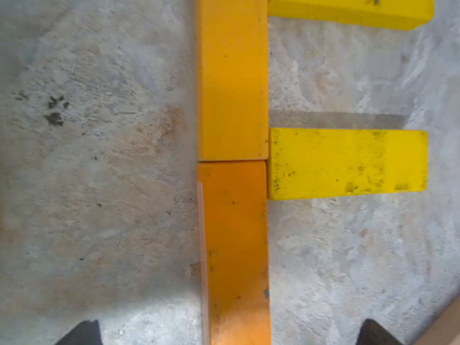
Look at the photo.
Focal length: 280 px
<question>Left/right offset of the yellow wooden bar near (x=323, y=163) with respect to the end effector, in mm?</question>
<answer>right by 43</answer>
<question>From the wrist cam's point of view, where is the orange block near (x=232, y=184) relative to the gripper's aim, horizontally and vertically, in mm?</question>
<answer>right by 2, up by 32</answer>
<question>To center the gripper's aim on the yellow wooden bar near (x=323, y=163), which vertical direction in the camera picture?</question>
<answer>up</answer>
<question>If the end effector travels 70 mm straight along where it's pointed, does it stop short of the orange block near (x=232, y=184)? Write 1 for yes and 0 for no.</question>
<answer>0</answer>
